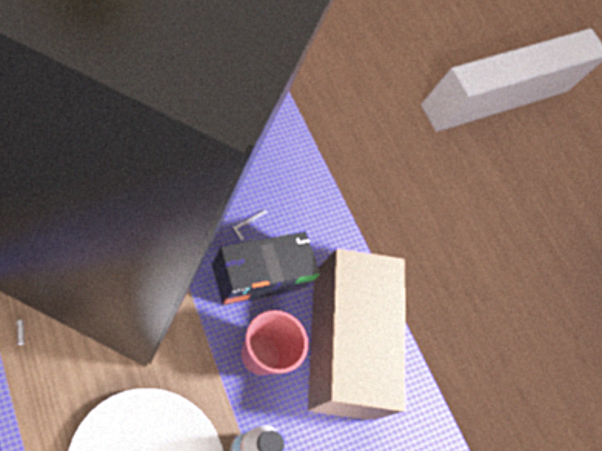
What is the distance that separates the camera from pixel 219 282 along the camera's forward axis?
3.085 feet

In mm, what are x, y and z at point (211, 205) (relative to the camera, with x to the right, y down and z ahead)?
(-55, -12, 424)

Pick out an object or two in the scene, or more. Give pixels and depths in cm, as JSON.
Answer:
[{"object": "cup", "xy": [274, 344], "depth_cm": 94.5}]

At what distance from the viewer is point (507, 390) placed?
1990mm

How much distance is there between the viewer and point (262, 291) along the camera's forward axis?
0.933m

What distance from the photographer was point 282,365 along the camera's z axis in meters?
0.907

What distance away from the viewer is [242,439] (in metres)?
0.821

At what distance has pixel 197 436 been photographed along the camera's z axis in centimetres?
85.9

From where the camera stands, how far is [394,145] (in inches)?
86.68

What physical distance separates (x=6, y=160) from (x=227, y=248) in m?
0.442

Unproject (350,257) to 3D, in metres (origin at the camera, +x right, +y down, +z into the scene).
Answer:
(0.062, 0.042, 0.923)

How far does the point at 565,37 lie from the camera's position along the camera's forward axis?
2.276 metres
